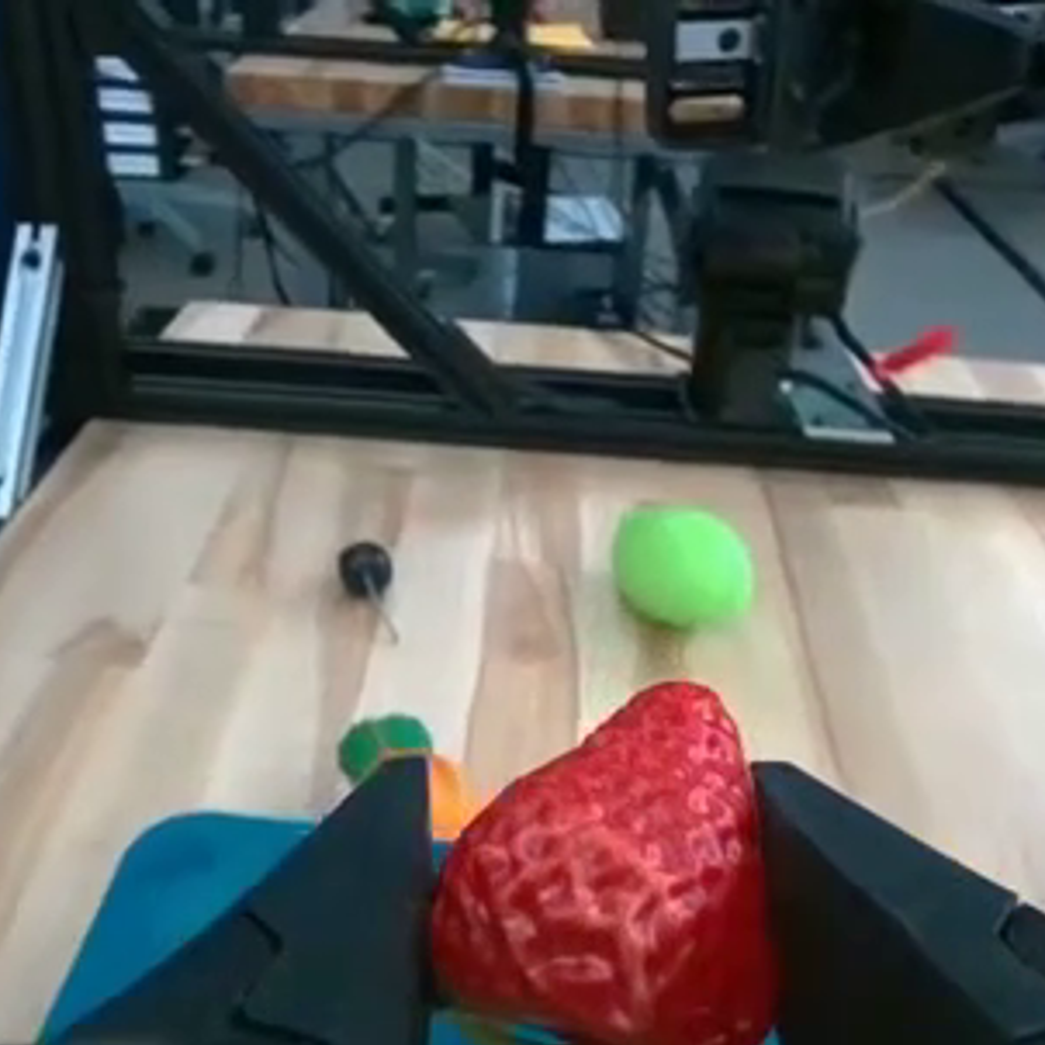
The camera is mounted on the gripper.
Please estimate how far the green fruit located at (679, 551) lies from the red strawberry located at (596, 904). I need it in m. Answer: Around 0.40 m
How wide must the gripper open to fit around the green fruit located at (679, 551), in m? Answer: Around 0.06 m
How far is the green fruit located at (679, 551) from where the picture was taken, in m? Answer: Around 0.48 m
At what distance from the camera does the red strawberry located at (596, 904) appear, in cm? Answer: Around 9 cm
